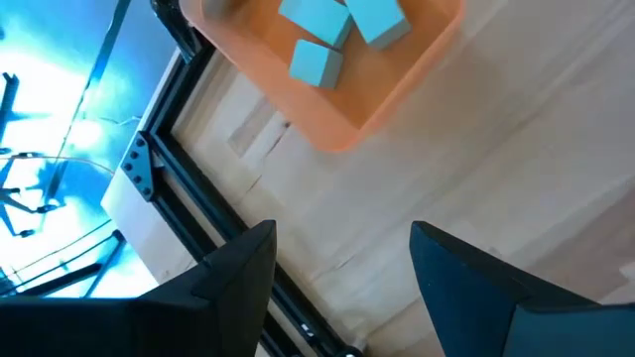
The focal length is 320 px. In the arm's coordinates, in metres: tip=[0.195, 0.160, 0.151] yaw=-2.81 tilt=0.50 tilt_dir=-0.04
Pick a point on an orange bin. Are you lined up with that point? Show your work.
Orange bin: pixel (398, 89)
Going straight down, the gripper lands at: (428, 173)
Error right in the image ≈ -0.010 m
Error up in the image ≈ 0.060 m
Image right, in the arm's axes = (cos(yaw), sin(yaw)) = (cos(-2.81), sin(-2.81)) = (-0.946, -0.326)
Image up, in the arm's axes = (-sin(yaw), cos(yaw)) = (0.326, -0.946)
Move = error right * image right + error up * image up = -0.010 * (-0.946, -0.326) + 0.060 * (0.326, -0.946) = (0.029, -0.053) m
Target = tip + move = (0.195, 0.160) + (0.029, -0.053) = (0.224, 0.107) m
Length of the move = sqrt(0.029^2 + (-0.053)^2) = 0.060 m
Lined up (within 0.02 m)? 0.060 >= 0.02, so no
